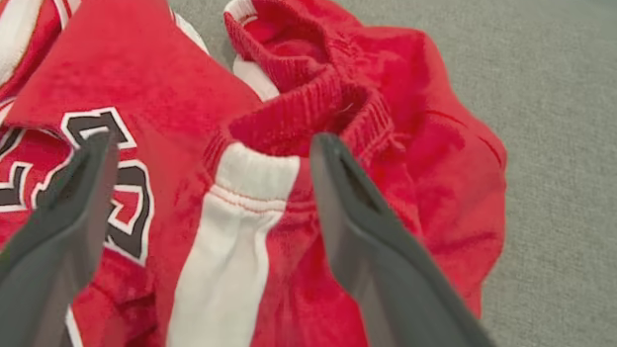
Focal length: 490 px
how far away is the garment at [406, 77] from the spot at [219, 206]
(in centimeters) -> 12.8 centimetres
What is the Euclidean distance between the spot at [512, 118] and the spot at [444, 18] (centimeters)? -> 8.2 centimetres
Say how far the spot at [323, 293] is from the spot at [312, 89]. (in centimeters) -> 7.0 centimetres
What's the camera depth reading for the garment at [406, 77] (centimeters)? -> 22.7 centimetres
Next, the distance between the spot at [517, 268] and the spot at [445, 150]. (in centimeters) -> 9.1 centimetres
